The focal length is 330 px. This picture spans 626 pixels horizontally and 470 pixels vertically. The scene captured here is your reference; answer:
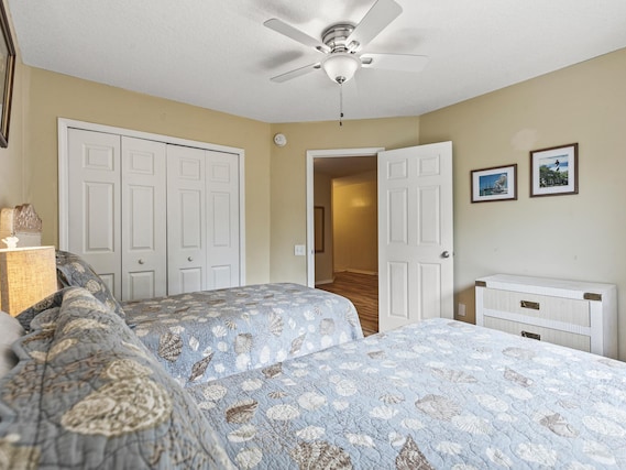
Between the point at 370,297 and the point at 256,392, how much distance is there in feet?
15.5

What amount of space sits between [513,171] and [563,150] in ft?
1.27

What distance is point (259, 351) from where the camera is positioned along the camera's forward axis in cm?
188

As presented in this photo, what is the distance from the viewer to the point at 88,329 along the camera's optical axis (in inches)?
24.3

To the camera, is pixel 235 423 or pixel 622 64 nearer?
pixel 235 423

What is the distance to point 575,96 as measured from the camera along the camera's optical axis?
8.40ft

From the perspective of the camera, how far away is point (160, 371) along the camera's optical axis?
22.8 inches

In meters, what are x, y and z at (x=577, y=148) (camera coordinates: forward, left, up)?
(2.56, -2.05, 0.67)

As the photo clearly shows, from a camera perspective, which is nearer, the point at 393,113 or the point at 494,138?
the point at 494,138

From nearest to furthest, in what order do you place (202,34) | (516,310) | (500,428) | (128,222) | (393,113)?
(500,428) → (202,34) → (516,310) → (128,222) → (393,113)

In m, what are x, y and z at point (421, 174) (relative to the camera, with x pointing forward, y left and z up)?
(3.39, -1.13, 0.63)

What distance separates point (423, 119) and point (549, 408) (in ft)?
10.9

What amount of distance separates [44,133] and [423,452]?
3.30 metres

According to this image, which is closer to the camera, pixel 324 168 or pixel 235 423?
pixel 235 423

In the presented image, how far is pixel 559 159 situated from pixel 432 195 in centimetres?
105

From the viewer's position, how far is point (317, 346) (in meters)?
2.12

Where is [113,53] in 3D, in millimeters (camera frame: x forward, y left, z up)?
(2322, 1436, 1308)

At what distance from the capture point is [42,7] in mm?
1826

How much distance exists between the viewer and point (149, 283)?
10.2 feet

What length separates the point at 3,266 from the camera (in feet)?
3.55

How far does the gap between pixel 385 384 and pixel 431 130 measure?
3164 millimetres

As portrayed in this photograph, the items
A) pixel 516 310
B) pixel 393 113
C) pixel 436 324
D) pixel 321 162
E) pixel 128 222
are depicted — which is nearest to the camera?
pixel 436 324

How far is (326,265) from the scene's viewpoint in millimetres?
7408
